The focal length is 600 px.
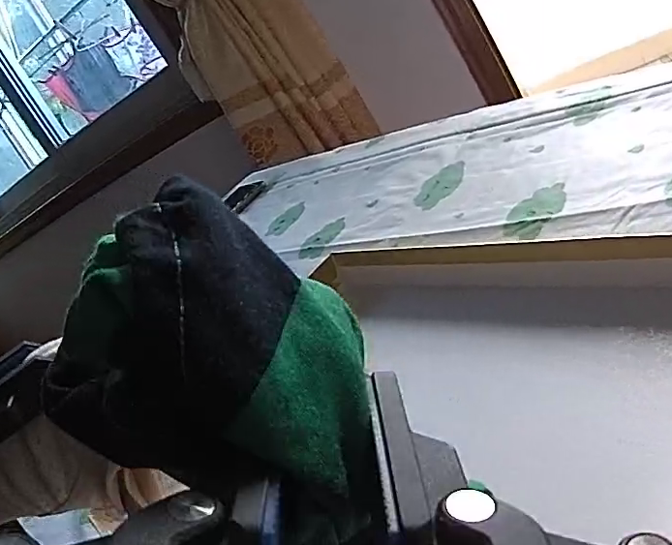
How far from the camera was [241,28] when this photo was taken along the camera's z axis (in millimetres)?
1128

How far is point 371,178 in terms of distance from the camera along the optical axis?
2.043 feet

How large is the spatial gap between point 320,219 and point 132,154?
103.2 centimetres

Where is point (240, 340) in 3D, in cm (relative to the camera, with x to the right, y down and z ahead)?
(-1.5, 1.1, 9.2)

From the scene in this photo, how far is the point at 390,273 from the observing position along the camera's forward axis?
0.414 metres

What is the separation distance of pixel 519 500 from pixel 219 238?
187 millimetres

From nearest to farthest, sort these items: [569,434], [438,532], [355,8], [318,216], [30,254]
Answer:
[438,532] → [569,434] → [318,216] → [355,8] → [30,254]

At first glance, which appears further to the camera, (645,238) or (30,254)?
(30,254)

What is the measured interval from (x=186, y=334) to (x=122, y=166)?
1530 mm

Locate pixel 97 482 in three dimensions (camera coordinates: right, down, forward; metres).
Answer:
(-0.086, 0.077, 0.195)

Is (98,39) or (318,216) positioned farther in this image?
(98,39)

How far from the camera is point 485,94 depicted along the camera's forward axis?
1.215 metres

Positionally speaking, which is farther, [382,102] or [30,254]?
[30,254]

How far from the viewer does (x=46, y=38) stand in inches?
58.42

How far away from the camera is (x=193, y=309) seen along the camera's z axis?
92 millimetres

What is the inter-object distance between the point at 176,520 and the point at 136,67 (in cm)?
159.9

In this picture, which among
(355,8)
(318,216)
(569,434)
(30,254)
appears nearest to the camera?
(569,434)

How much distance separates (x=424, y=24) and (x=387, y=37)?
0.273ft

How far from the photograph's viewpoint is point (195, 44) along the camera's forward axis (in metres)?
1.152

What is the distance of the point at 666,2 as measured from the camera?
91.19 inches

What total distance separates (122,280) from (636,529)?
19.2 centimetres

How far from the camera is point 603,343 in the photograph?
263 millimetres

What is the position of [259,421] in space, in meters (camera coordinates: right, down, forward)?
(-0.012, 0.023, 0.091)
